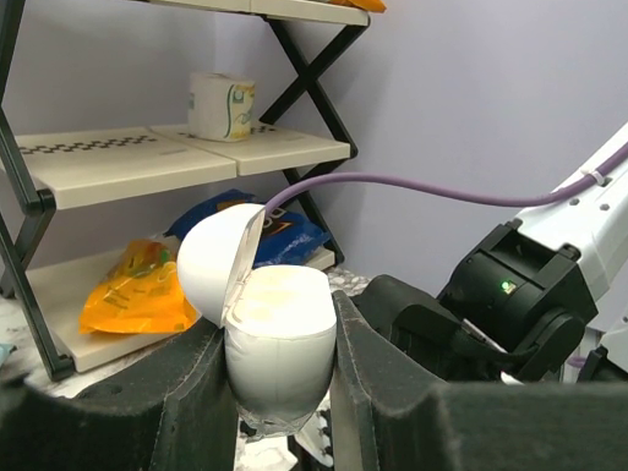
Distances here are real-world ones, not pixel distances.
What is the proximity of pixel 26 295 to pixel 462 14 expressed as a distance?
0.72 meters

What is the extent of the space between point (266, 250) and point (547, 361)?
551 millimetres

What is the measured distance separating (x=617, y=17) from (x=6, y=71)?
2.432 feet

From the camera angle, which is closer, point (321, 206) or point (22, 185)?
point (22, 185)

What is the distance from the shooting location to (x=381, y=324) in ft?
0.88

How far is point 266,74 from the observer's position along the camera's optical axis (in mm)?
906

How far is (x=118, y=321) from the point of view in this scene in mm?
568

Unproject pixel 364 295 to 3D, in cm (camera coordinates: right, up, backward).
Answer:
(3.0, -3.6, -29.0)

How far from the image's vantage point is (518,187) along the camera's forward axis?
0.76 meters

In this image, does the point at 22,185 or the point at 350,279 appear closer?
the point at 22,185

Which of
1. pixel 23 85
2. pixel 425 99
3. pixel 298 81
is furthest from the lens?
pixel 298 81

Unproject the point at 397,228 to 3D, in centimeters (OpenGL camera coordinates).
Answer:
(15.1, 1.3, -87.8)

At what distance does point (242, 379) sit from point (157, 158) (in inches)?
22.27

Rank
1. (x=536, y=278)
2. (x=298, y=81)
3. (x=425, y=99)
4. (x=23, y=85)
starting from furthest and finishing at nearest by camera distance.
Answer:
1. (x=298, y=81)
2. (x=425, y=99)
3. (x=23, y=85)
4. (x=536, y=278)

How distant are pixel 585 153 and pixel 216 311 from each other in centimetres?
73.6

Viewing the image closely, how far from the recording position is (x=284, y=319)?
0.328 feet

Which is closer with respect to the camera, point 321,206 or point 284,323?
point 284,323

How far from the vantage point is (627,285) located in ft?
2.38

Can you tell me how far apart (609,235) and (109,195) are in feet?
1.50

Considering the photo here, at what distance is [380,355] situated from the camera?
0.09 m

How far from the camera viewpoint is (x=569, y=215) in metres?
0.31

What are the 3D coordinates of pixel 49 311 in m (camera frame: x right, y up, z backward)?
(-0.352, -0.101, -0.626)

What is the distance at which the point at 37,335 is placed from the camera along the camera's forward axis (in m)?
0.55
